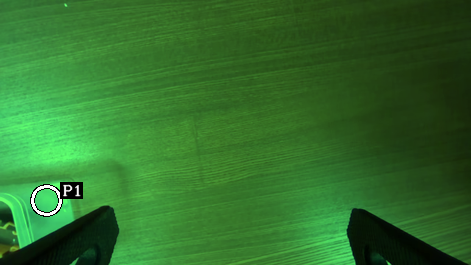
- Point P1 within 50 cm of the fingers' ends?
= Yes
